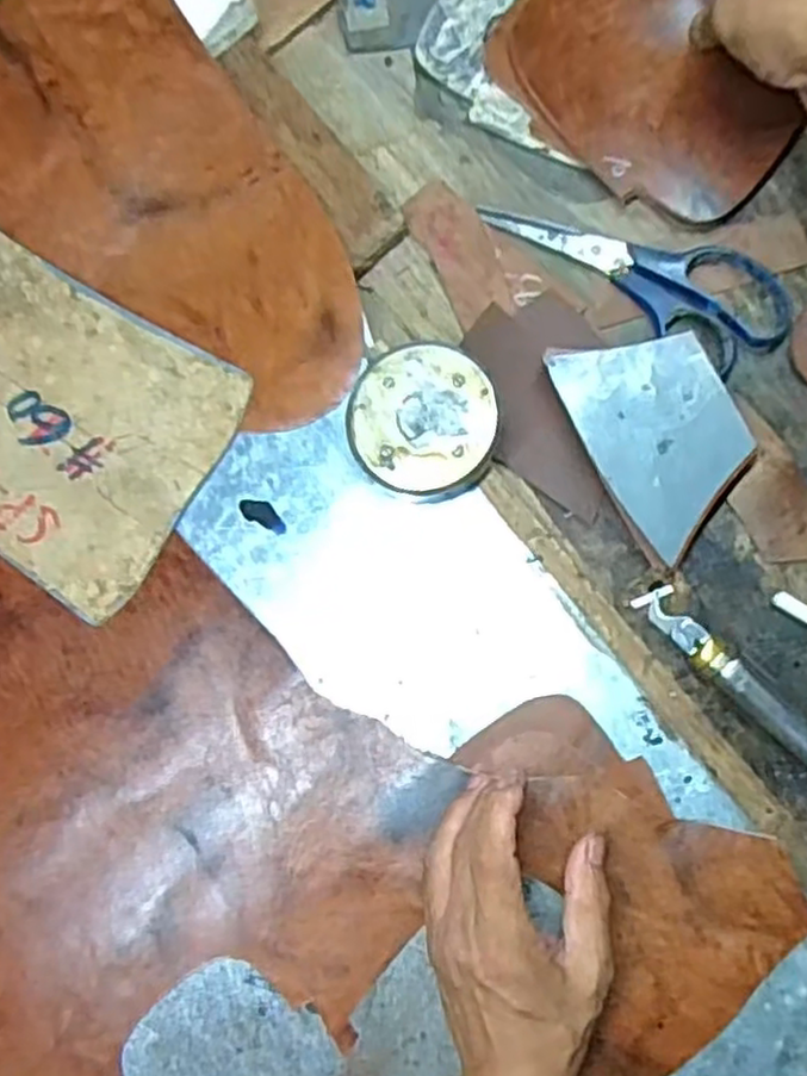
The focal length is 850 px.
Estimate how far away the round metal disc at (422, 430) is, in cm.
44.1
